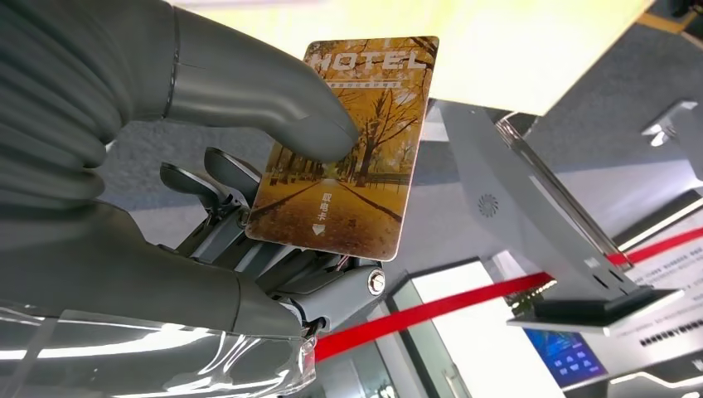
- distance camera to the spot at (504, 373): 123 inches
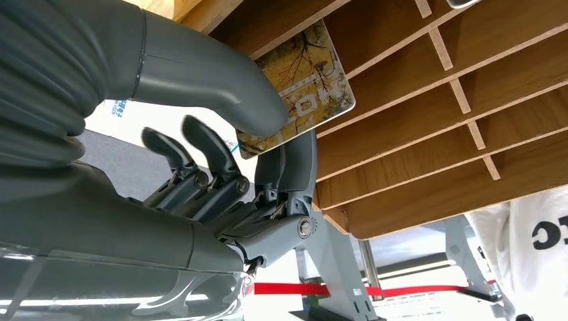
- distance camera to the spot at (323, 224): 60 inches
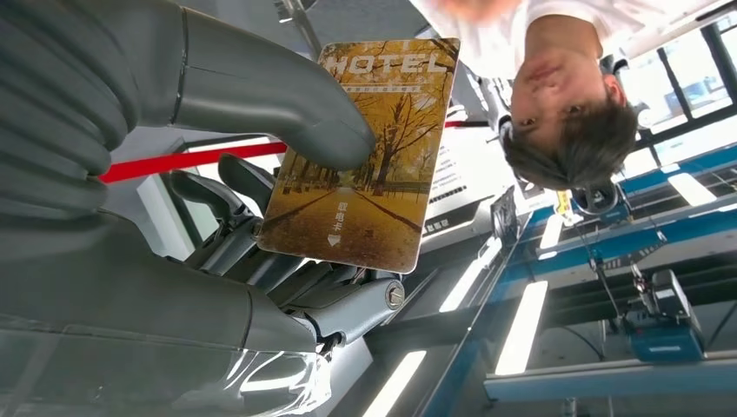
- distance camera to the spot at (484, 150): 297 inches
